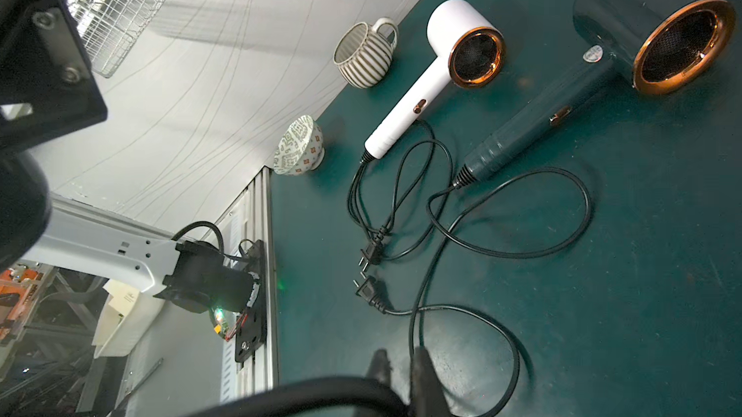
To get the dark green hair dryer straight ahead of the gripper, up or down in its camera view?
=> Up.
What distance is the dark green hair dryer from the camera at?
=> ~25.7 centimeters.
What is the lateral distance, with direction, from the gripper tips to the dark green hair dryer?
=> 19.9 centimeters to the right.
